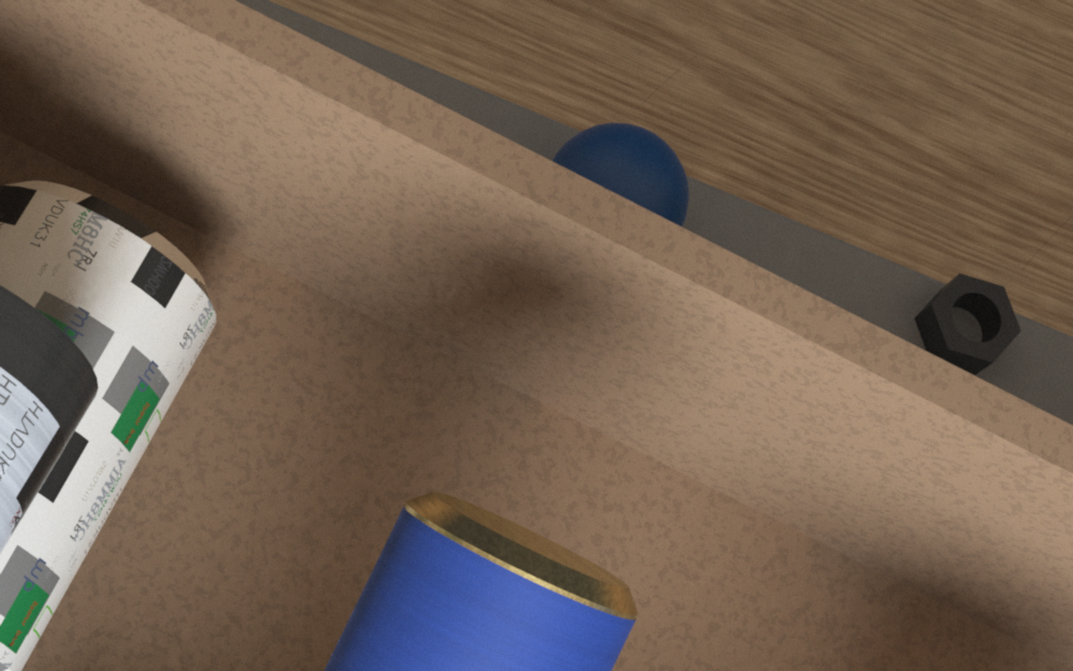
- In terms of distance from the camera, does the nut near (985, 311) exceed pixel (609, 104)?
- No
- From where the camera stands, is pixel (251, 239) or pixel (230, 75) closer?
- Pixel (230, 75), it seems.
- I need the actual distance from pixel (411, 393) to the nut near (985, 311), not the on-screen one. I need it in mm.
- approx 182 mm
- distance from camera to pixel (627, 325) (mm)?
- Looks like 461 mm.
- I need the actual distance from pixel (485, 329) to pixel (609, 104), not the on-screen one. I need it in mm.
- About 972 mm.
- How far is pixel (719, 582) from pixel (627, 325) (mm)?
- Roughly 103 mm.
